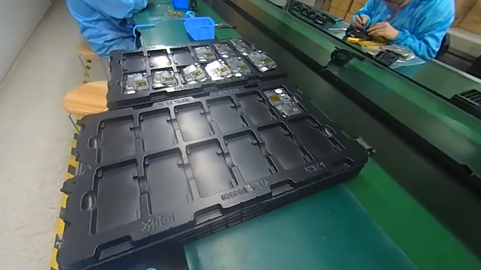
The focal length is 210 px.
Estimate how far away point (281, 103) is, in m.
0.569
